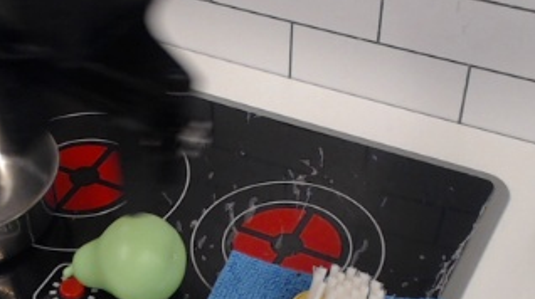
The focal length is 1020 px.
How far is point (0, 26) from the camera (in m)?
0.37
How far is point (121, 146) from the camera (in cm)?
35.3
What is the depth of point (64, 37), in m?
0.34
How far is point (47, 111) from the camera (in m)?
0.41
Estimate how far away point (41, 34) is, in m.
0.35
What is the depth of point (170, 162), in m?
0.38
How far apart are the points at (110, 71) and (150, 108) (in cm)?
1.8
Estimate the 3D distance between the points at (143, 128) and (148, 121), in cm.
0.3
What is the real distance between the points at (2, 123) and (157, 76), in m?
0.09
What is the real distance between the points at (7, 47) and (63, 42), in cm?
4.2
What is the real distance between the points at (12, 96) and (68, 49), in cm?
5.5
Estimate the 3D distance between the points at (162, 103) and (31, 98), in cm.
7.5
